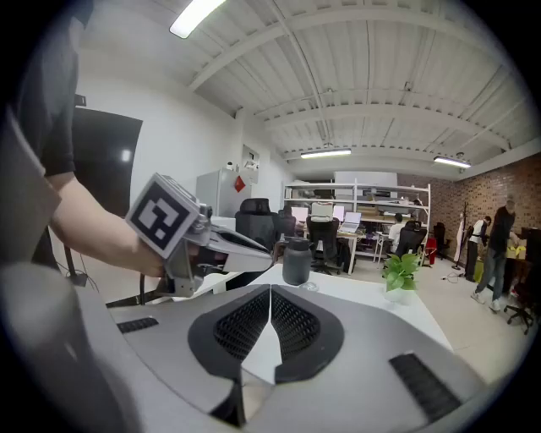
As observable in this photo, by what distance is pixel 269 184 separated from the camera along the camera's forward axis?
276.1 cm

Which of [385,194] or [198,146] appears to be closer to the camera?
[198,146]

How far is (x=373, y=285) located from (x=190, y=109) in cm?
243.6

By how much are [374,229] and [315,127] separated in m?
2.874

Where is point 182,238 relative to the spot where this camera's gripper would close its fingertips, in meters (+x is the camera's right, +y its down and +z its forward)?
(-0.087, -0.032, 0.011)

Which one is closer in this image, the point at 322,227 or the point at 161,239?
the point at 161,239

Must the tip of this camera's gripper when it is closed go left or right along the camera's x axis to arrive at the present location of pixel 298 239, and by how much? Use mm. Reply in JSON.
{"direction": "right", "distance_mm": 130}

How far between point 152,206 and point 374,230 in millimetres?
3913

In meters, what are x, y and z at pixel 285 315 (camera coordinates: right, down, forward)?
(0.011, 0.076, 0.086)

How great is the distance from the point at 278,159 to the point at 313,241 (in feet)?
8.112

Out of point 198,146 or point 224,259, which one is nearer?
point 224,259

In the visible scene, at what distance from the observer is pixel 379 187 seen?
8.570ft

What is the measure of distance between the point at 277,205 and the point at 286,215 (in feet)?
3.134

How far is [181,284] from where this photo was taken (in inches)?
4.88

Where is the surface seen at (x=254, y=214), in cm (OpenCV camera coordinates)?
(-17.8, -3.9, 133.5)

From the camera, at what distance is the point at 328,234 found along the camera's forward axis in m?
1.782

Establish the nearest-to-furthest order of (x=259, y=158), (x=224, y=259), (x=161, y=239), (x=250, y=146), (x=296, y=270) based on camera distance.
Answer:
(x=161, y=239) → (x=224, y=259) → (x=296, y=270) → (x=250, y=146) → (x=259, y=158)

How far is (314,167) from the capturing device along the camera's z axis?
3682mm

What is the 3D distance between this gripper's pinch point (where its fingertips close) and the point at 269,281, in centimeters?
54.2

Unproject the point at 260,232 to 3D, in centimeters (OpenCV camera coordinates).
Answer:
(-11.0, 14.1, 127.4)

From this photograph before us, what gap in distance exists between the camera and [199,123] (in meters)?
1.340

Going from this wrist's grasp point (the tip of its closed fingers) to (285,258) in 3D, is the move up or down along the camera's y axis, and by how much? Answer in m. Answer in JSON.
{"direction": "down", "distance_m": 0.134}

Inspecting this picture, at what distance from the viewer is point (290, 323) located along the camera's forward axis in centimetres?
8.0

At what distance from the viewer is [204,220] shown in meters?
0.160

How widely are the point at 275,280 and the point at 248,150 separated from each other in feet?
6.834

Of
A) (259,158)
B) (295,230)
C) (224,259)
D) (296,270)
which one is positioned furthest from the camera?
(295,230)

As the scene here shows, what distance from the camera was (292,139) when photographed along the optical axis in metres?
2.865
